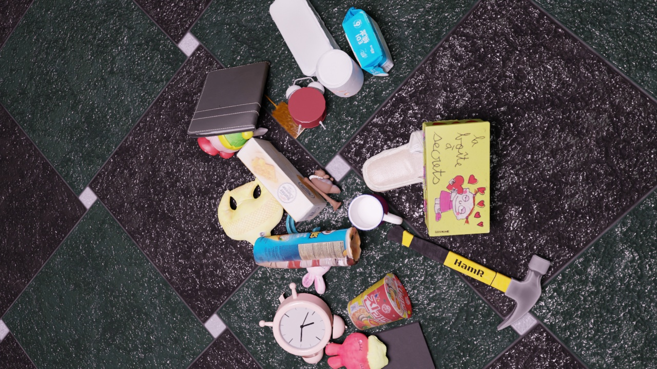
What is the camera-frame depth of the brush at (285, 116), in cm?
109.9
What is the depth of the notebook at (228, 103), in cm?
107.4
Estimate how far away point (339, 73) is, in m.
0.971
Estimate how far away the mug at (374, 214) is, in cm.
100.6
